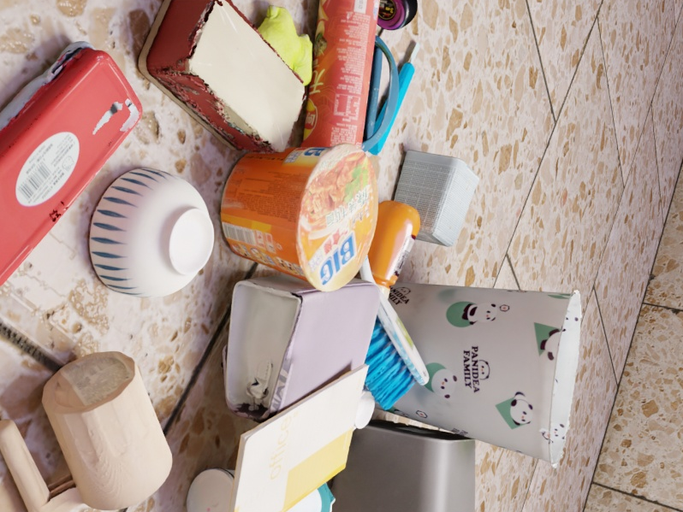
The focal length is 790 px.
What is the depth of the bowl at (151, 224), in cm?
69.2
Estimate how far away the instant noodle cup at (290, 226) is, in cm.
81.5
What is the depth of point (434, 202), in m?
1.069
